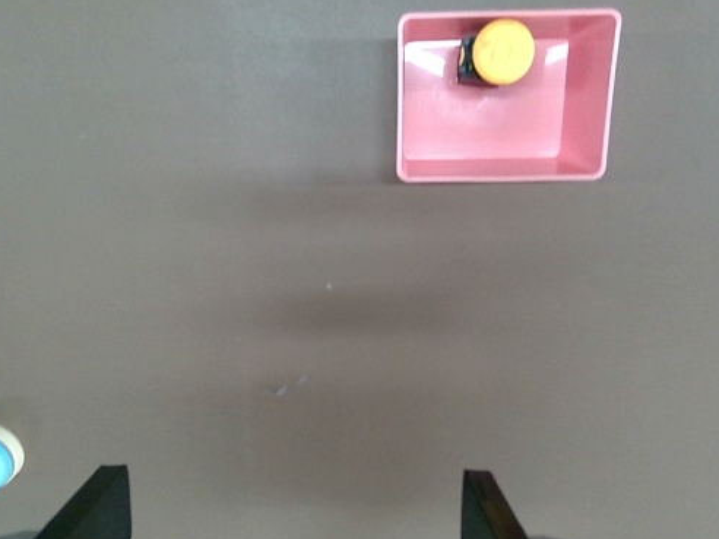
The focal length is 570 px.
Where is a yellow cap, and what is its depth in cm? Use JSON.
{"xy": [504, 48], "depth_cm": 35.8}
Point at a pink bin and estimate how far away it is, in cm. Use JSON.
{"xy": [541, 129], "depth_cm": 44.9}
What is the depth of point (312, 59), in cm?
44.0
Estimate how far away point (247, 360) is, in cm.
51.2
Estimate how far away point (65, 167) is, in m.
0.467
